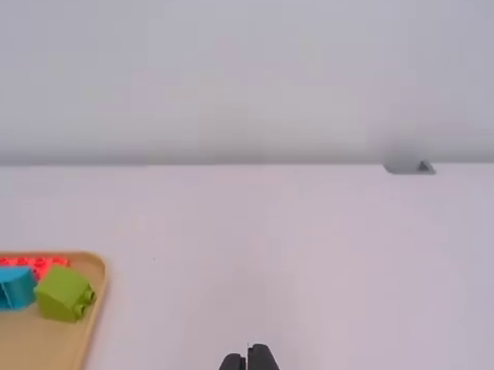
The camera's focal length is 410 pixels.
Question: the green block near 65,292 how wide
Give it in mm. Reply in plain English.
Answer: From the image, the width of the green block near 65,292 is estimated at 41 mm.

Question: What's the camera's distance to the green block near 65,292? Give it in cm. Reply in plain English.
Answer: From where the picture was taken, the green block near 65,292 is about 32.2 cm away.

